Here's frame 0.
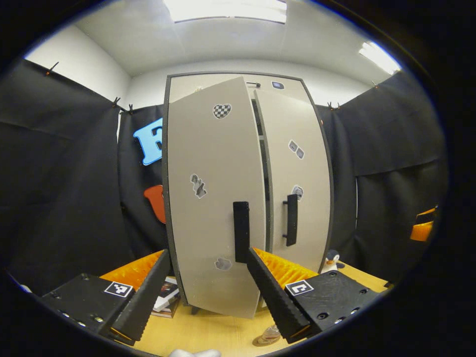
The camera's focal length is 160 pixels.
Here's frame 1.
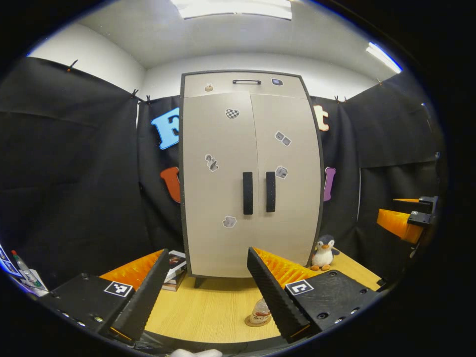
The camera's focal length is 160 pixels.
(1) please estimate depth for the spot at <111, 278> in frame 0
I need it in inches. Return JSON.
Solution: {"result_in": 2.4}
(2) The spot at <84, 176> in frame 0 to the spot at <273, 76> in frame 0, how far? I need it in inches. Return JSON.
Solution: {"result_in": 39.5}
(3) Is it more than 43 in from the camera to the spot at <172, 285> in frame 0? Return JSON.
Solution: {"result": false}
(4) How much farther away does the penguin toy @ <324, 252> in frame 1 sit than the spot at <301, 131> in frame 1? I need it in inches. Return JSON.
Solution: {"result_in": 5.6}
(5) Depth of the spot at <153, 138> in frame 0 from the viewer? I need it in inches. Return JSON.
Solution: {"result_in": 35.3}
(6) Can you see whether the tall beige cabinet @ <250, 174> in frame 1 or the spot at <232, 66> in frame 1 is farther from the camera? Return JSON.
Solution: {"result": "spot at <232, 66> in frame 1"}
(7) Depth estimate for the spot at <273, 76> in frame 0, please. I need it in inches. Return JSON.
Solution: {"result_in": 18.3}
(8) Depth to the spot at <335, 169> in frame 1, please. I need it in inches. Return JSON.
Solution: {"result_in": 38.9}
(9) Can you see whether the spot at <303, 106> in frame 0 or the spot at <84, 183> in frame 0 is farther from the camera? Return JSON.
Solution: {"result": "spot at <84, 183> in frame 0"}
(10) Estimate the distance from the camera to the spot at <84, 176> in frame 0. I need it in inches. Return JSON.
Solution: {"result_in": 20.4}
